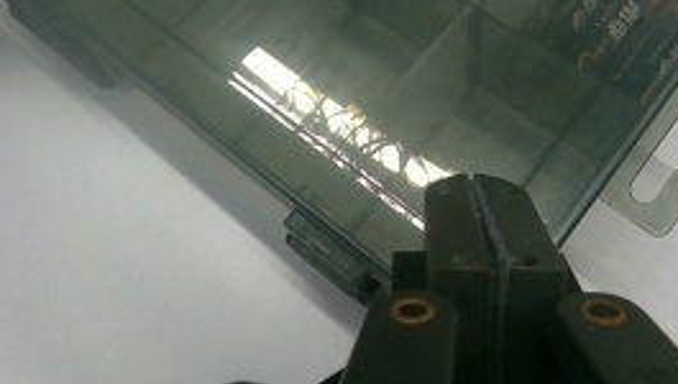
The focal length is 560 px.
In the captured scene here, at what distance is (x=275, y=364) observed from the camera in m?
0.161

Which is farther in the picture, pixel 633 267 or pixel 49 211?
pixel 49 211

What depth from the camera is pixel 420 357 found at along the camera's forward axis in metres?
0.063

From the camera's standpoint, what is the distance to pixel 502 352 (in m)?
0.077

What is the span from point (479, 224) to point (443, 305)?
2.4cm

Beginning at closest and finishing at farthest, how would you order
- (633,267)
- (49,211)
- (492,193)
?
(492,193), (633,267), (49,211)

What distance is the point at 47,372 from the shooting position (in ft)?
0.572

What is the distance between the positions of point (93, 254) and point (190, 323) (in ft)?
0.132

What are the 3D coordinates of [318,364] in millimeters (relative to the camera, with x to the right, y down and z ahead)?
(-5, 49, 158)

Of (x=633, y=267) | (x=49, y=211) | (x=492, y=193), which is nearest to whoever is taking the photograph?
(x=492, y=193)

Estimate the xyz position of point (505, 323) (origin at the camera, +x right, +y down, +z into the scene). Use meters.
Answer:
(0.024, 0.019, 0.076)

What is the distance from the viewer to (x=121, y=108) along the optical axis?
0.200m

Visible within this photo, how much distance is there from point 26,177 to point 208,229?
2.62 inches

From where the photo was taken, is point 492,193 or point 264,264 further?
point 264,264

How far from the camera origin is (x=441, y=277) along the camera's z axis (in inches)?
3.05

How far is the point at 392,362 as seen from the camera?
0.063 m

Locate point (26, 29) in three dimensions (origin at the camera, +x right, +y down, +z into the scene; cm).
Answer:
(-11.0, -5.8, 21.6)

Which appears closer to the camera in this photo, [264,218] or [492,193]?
[492,193]

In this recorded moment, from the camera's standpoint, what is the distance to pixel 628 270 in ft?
0.484

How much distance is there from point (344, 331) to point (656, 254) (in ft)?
0.301

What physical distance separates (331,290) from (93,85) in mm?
112

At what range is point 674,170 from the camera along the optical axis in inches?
6.04
